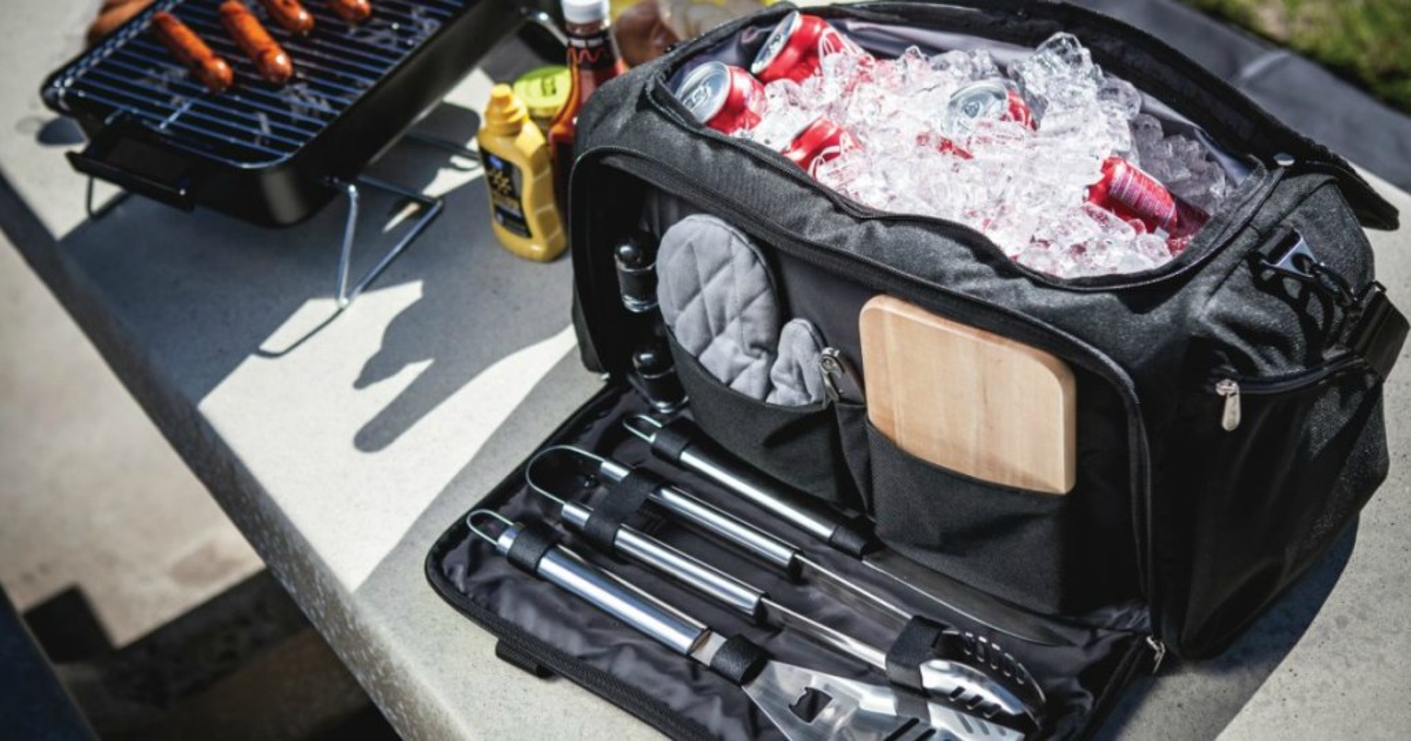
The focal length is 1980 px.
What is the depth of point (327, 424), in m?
1.64
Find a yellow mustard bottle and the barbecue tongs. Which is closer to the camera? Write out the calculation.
Yellow mustard bottle: at (520, 179), depth ≈ 167.5 cm
Barbecue tongs: at (770, 612), depth ≈ 141.5 cm
Compare the depths: 141.5 < 167.5
Closer: barbecue tongs
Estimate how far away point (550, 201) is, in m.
1.71
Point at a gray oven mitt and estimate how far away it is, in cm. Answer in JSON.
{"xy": [733, 314], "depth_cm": 142.0}
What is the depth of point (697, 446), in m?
1.52
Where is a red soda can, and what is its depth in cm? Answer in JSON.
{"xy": [1144, 201], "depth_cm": 132.5}
